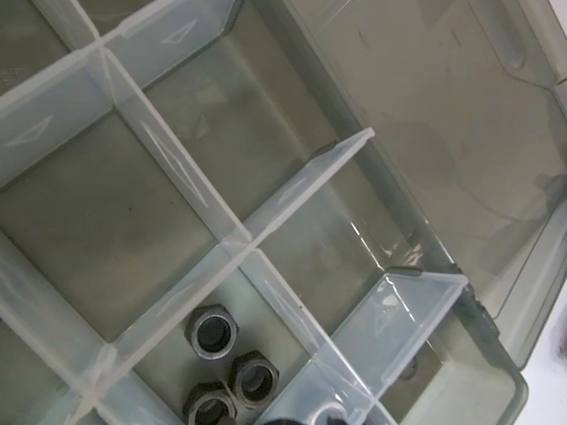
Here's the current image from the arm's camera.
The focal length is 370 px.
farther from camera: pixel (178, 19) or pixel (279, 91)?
Seen from the camera, of pixel (178, 19) and pixel (279, 91) the further one is pixel (279, 91).
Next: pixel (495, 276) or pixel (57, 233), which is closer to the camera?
Depth-wise, of pixel (495, 276) and pixel (57, 233), the nearer is pixel (57, 233).
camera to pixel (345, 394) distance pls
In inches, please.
Pixel (345, 394) sits 5.9 inches from the camera.
